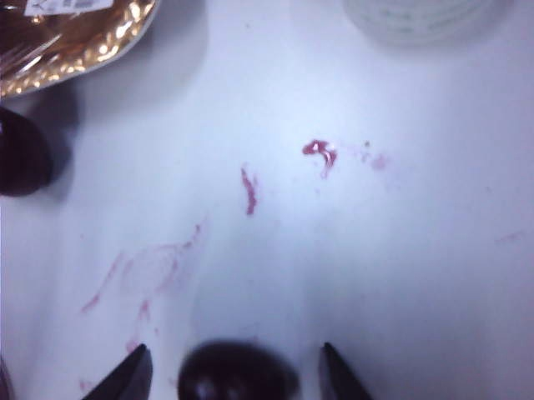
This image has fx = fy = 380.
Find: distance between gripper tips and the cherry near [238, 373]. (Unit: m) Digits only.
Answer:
0.006
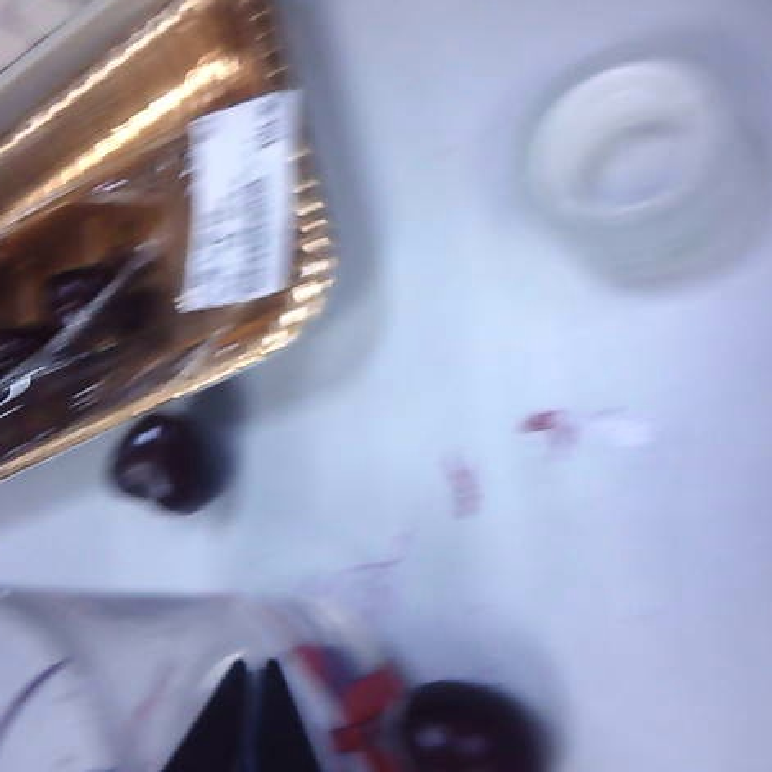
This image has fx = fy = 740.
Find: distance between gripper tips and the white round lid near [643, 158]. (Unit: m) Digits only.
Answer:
0.139
